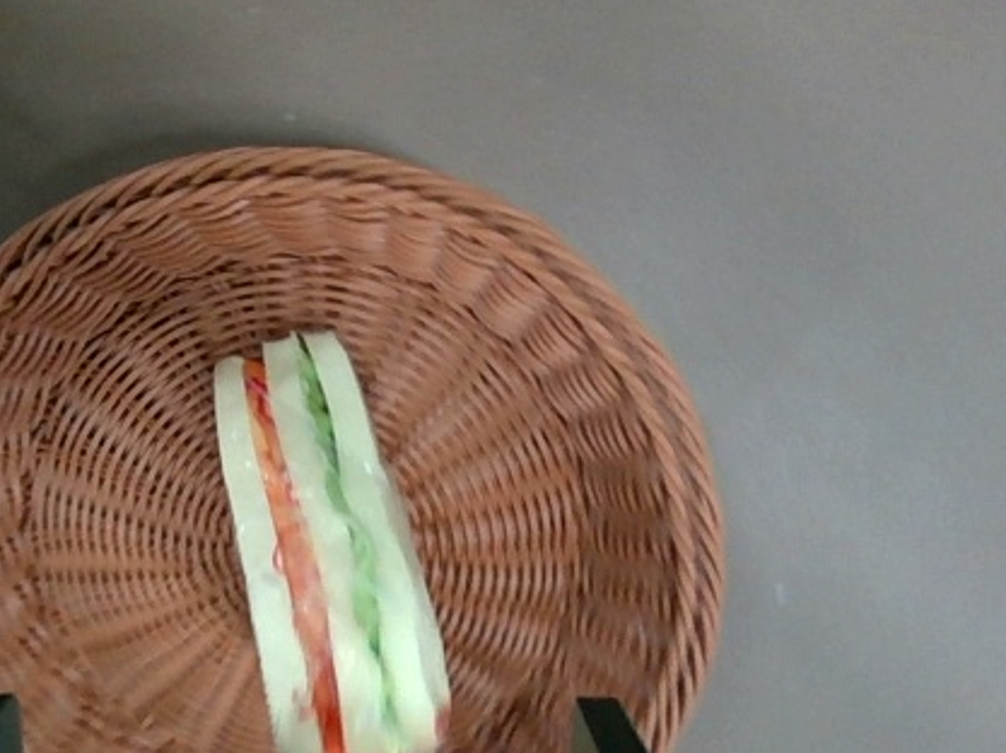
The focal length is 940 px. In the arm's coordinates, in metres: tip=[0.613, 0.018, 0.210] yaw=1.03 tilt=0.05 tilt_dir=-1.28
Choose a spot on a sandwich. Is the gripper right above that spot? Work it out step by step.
Sandwich: at (326, 570)
Going straight down, the gripper lands at: (345, 496)
Offset right in the image ≈ -0.004 m
Offset up in the image ≈ -0.018 m
Image right, in the arm's axes = (cos(yaw), sin(yaw)) = (cos(1.03), sin(1.03)) = (0.515, 0.857)
Image up, in the arm's axes = (-sin(yaw), cos(yaw)) = (-0.857, 0.515)
Move = offset right × image right + offset up × image up = -0.004 × (0.515, 0.857) + (-0.018) × (-0.857, 0.515) = (0.013, -0.013) m
Goal = tip + move = (0.613, 0.018) + (0.013, -0.013) = (0.626, 0.005) m
Distance to move = √(0.013² + (-0.013)²) = 0.018 m
Lined up (within 0.02 m)? 0.018 < 0.02, so yes
